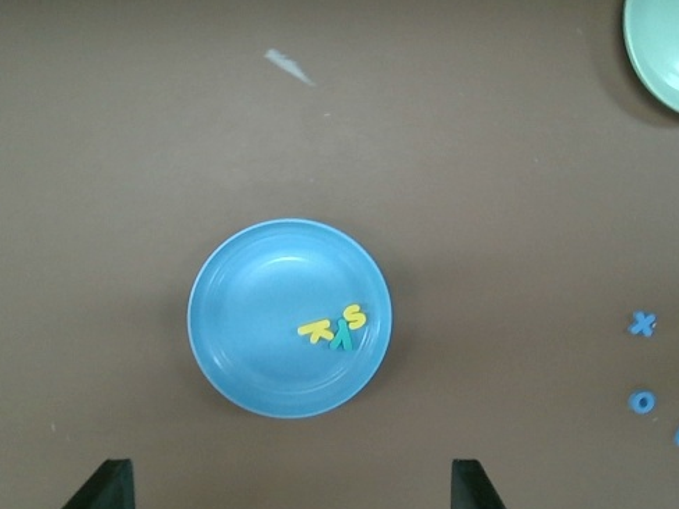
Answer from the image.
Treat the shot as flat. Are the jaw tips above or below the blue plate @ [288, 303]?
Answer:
The jaw tips appear below the blue plate @ [288, 303] in the shot.
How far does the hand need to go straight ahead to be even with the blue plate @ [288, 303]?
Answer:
Approximately 379mm.
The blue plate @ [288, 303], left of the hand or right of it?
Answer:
Left, I think.
